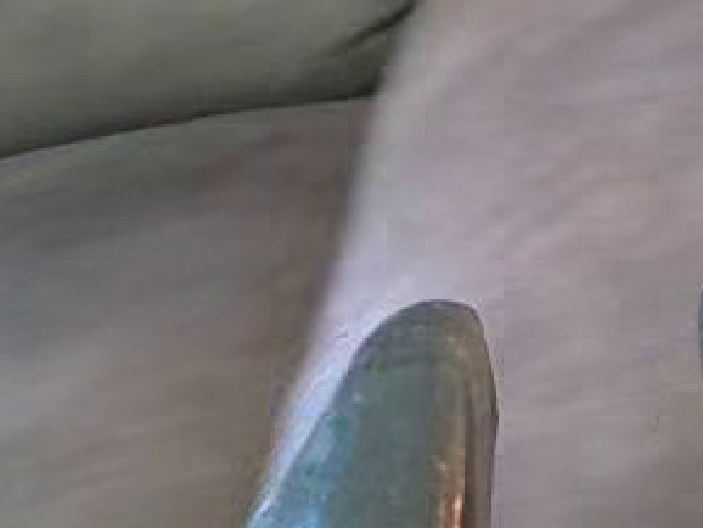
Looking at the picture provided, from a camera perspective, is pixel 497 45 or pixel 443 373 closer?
pixel 443 373

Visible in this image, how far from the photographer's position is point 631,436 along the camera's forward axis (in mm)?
173

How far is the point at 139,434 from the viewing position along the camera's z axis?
389 mm

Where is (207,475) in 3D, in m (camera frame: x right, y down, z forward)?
(-0.052, 0.078, 0.364)

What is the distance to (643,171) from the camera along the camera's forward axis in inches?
8.85

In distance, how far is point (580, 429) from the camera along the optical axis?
18.0 cm

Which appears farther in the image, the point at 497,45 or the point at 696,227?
the point at 497,45

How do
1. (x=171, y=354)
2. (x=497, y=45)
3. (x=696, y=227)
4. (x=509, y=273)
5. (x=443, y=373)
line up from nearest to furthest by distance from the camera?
(x=443, y=373) → (x=696, y=227) → (x=509, y=273) → (x=497, y=45) → (x=171, y=354)

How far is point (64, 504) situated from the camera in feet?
1.22

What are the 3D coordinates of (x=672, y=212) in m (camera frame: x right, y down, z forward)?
(0.070, -0.012, 0.205)

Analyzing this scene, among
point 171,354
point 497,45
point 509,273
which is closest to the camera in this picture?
point 509,273

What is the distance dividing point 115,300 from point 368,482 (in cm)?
42.0

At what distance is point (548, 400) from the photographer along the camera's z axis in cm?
18.8

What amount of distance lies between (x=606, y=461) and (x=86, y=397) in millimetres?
286

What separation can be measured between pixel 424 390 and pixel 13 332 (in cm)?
42.8

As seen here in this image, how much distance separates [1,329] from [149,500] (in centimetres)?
15.0

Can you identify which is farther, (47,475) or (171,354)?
(171,354)

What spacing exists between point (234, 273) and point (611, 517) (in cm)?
32.1

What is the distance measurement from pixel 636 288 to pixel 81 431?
269mm

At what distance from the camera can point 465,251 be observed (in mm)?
246

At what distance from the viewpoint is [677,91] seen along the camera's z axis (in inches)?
9.91

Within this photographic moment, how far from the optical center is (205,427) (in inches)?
15.15

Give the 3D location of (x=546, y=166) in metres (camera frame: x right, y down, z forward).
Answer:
(0.052, -0.026, 0.255)
